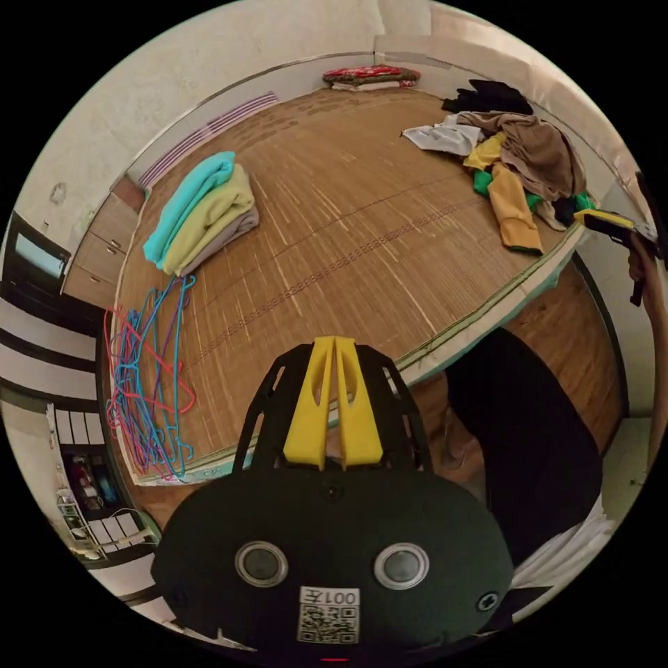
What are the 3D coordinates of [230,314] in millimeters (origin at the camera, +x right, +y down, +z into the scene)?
(-189, -43, 314)

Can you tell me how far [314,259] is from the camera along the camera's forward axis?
304 mm

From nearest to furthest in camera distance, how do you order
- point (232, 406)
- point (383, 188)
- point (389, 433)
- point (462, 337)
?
point (389, 433) → point (462, 337) → point (232, 406) → point (383, 188)

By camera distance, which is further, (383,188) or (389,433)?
(383,188)

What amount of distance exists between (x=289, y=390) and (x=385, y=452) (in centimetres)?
4.8

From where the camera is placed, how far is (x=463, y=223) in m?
0.27

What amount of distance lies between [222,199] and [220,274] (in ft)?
0.50

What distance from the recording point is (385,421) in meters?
0.07

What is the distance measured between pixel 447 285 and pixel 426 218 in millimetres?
142

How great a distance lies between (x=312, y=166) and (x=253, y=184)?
0.17 metres

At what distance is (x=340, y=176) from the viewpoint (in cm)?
35.9

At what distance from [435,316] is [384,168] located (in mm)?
384

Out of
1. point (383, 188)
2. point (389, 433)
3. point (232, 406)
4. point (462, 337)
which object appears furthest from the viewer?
point (383, 188)

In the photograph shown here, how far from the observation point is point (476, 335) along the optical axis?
0.23m

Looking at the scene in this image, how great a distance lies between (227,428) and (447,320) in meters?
0.37

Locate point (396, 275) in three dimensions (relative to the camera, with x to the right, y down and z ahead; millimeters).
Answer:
(85, -92, 270)

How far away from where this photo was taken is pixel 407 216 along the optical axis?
296 millimetres

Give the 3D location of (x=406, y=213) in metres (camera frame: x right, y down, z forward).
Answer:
(0.122, -0.224, 0.298)

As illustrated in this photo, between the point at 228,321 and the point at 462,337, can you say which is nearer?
the point at 462,337

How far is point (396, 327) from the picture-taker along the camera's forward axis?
0.25m

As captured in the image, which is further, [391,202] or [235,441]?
[391,202]

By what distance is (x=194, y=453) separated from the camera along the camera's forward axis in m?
0.27

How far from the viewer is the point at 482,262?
250mm
